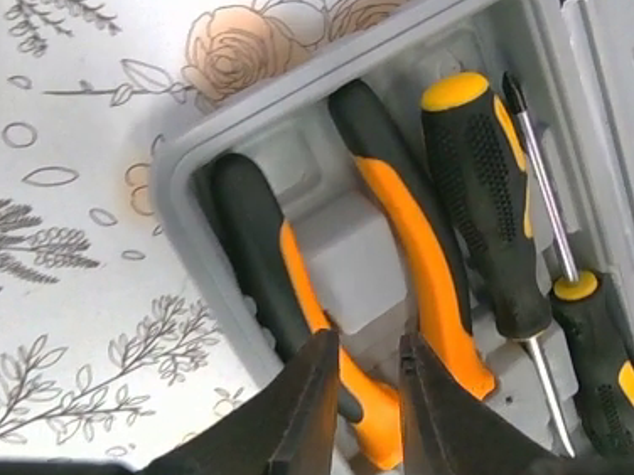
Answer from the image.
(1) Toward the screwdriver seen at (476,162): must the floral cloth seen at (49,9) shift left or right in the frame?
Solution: Right.
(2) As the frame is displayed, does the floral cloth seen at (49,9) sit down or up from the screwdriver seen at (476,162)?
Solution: Up.
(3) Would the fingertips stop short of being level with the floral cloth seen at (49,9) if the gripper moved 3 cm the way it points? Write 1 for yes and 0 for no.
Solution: 1
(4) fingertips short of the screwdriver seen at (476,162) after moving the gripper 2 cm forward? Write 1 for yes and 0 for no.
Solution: 1
